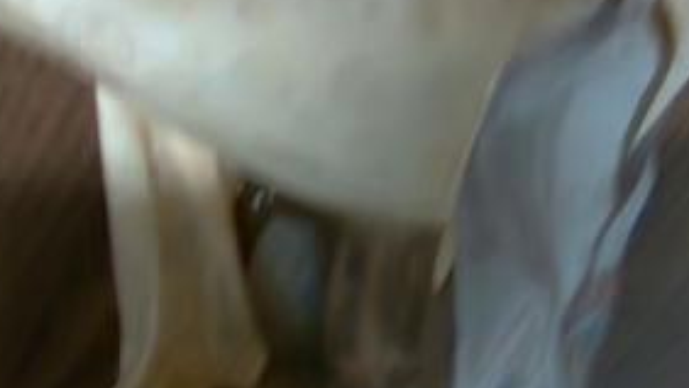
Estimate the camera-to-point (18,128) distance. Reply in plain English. The depth is 4.8 in.
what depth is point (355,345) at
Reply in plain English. Approximately 5.0 in.
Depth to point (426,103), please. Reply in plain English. Point (426,103) sits about 3.4 in away.
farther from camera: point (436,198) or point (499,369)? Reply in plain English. Point (499,369) lies farther out.
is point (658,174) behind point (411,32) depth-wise Yep
